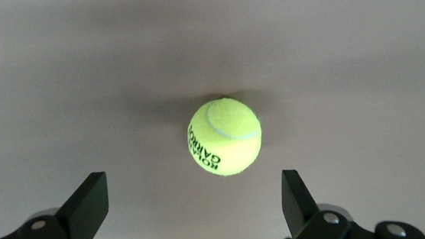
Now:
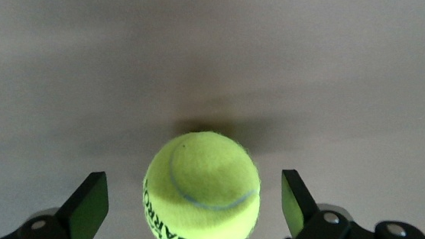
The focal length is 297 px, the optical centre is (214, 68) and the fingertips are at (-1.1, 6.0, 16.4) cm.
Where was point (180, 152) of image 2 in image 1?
[213, 107]
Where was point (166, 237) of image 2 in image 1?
[204, 156]
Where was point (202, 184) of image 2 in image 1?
[227, 124]
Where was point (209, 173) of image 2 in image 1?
[230, 119]
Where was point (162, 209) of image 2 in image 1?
[203, 139]
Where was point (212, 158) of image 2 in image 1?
[233, 111]
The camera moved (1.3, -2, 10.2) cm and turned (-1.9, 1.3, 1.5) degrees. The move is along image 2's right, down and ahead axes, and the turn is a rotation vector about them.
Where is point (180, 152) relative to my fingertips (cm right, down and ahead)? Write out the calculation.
In image 1: (213, 107)
Lens distortion: small
With the camera's turn undone = (213, 107) rotated by (1.9, -1.3, -1.5) degrees = (207, 97)
Parallax in y = 97 - 152 = -55 px
Pixels from centre = 97 - 68 = 29 px
Depth = (focal length · move down - pixels from centre · move ahead) / parallax = (297 · (-2) - 29 · 10.2) / (-55) = (-594 - 295.8) / (-55) = -889.8 / (-55) = 16.2 cm
Right of the camera = (x - centre x) · depth / focal length = (180 - 214) · 16.2 / 297 = -1.9 cm
Down from the camera = (y - centre y) · depth / focal length = (152 - 68) · 16.2 / 297 = 4.6 cm
Offset = (right, down, depth) - fingertips = (-1.9, 4.6, 16.2) - (-1.1, 6.0, 16.4) = (-0.8, -1.4, -0.2) cm
Between the fingers? maybe
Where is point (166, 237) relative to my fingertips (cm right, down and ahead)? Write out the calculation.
In image 1: (204, 156)
Lens distortion: small
With the camera's turn undone = (204, 156) rotated by (1.9, -1.3, -1.5) degrees = (200, 146)
Parallax in y = 146 - 237 = -91 px
Pixels from centre = 146 - 68 = 78 px
Depth = (focal length · move down - pixels from centre · move ahead) / parallax = (297 · (-2) - 78 · 10.2) / (-91) = (-594 - 795.6) / (-91) = -1389.6 / (-91) = 15.3 cm
Right of the camera = (x - centre x) · depth / focal length = (166 - 214) · 15.3 / 297 = -2.5 cm
Down from the camera = (y - centre y) · depth / focal length = (237 - 68) · 15.3 / 297 = 8.7 cm
Offset = (right, down, depth) - fingertips = (-2.5, 8.7, 15.3) - (-1.1, 6.0, 16.4) = (-1.4, 2.7, -1.1) cm
Between the fingers? no
